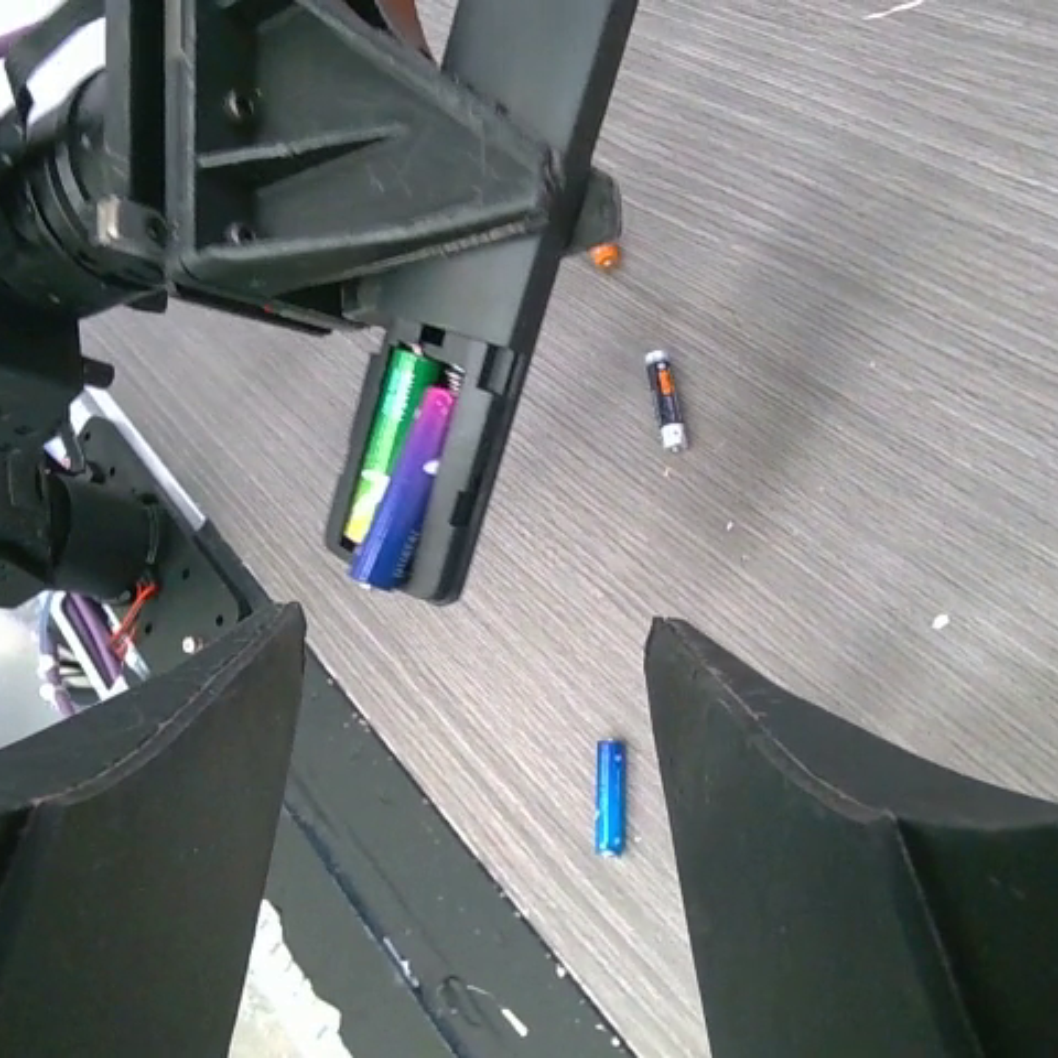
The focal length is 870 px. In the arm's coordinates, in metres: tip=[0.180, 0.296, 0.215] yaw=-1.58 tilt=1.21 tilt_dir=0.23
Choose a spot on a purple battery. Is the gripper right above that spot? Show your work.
Purple battery: at (415, 474)
Spot straight below the gripper: (765, 701)
Error right in the image ≈ -0.021 m
Error up in the image ≈ 0.036 m
Image right, in the arm's axes = (cos(yaw), sin(yaw)) = (cos(-1.58), sin(-1.58)) = (-0.009, -1.000)
Image up, in the arm's axes = (-sin(yaw), cos(yaw)) = (1.000, -0.009)
Move = error right × image right + error up × image up = -0.021 × (-0.009, -1.000) + 0.036 × (1.000, -0.009) = (0.036, 0.021) m
Target = tip + move = (0.180, 0.296) + (0.036, 0.021) = (0.216, 0.317) m
Distance to move = √(0.036² + 0.021²) = 0.042 m
Lined up (within 0.02 m)? 0.042 ≥ 0.02, so no
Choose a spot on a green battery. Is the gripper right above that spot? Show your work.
Green battery: at (400, 406)
Spot straight below the gripper: (765, 701)
Error right in the image ≈ -0.024 m
Error up in the image ≈ 0.051 m
Image right, in the arm's axes = (cos(yaw), sin(yaw)) = (cos(-1.58), sin(-1.58)) = (-0.009, -1.000)
Image up, in the arm's axes = (-sin(yaw), cos(yaw)) = (1.000, -0.009)
Move = error right × image right + error up × image up = -0.024 × (-0.009, -1.000) + 0.051 × (1.000, -0.009) = (0.051, 0.024) m
Target = tip + move = (0.180, 0.296) + (0.051, 0.024) = (0.231, 0.320) m
Distance to move = √(0.051² + 0.024²) = 0.056 m
Lined up (within 0.02 m)? 0.056 ≥ 0.02, so no
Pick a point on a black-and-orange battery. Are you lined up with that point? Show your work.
Black-and-orange battery: at (662, 400)
Spot straight below the gripper: (765, 701)
Error right in the image ≈ -0.027 m
Error up in the image ≈ 0.119 m
Image right, in the arm's axes = (cos(yaw), sin(yaw)) = (cos(-1.58), sin(-1.58)) = (-0.009, -1.000)
Image up, in the arm's axes = (-sin(yaw), cos(yaw)) = (1.000, -0.009)
Move = error right × image right + error up × image up = -0.027 × (-0.009, -1.000) + 0.119 × (1.000, -0.009) = (0.119, 0.026) m
Target = tip + move = (0.180, 0.296) + (0.119, 0.026) = (0.299, 0.322) m
Distance to move = √(0.119² + 0.026²) = 0.122 m
Lined up (within 0.02 m)? 0.122 ≥ 0.02, so no
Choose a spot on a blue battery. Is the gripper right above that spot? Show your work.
Blue battery: at (607, 799)
Spot straight below the gripper: (765, 701)
Error right in the image ≈ -0.059 m
Error up in the image ≈ -0.035 m
Image right, in the arm's axes = (cos(yaw), sin(yaw)) = (cos(-1.58), sin(-1.58)) = (-0.009, -1.000)
Image up, in the arm's axes = (-sin(yaw), cos(yaw)) = (1.000, -0.009)
Move = error right × image right + error up × image up = -0.059 × (-0.009, -1.000) + (-0.035) × (1.000, -0.009) = (-0.034, 0.059) m
Target = tip + move = (0.180, 0.296) + (-0.034, 0.059) = (0.146, 0.355) m
Distance to move = √((-0.034)² + 0.059²) = 0.068 m
Lined up (within 0.02 m)? 0.068 ≥ 0.02, so no
